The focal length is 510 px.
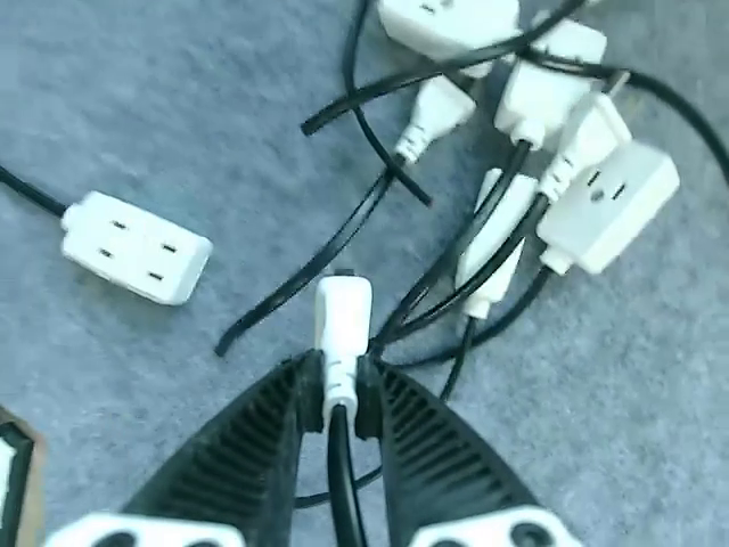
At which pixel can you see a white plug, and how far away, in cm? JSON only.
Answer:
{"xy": [343, 313], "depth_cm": 13.4}

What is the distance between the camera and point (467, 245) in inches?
7.48

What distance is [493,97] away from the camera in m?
0.227

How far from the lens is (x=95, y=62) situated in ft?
0.731

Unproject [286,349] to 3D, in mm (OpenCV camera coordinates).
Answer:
(-38, 32, 221)

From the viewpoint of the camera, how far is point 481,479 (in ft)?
0.287

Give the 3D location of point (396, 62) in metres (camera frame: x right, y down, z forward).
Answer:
(0.009, -0.093, 0.226)

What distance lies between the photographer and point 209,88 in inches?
8.81

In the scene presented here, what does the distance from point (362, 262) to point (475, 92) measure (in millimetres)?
90

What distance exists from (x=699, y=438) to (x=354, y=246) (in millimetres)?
172

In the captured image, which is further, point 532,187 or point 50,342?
point 50,342

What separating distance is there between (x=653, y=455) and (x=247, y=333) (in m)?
0.183

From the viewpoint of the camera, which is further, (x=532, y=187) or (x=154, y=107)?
(x=154, y=107)

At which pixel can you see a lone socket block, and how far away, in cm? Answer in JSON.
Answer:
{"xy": [137, 246], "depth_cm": 20.2}

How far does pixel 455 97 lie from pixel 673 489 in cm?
19.3

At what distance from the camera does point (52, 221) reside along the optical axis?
221 millimetres

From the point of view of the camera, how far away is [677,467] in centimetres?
22.3

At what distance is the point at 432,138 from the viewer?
216mm

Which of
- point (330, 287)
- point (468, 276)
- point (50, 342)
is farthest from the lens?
point (50, 342)
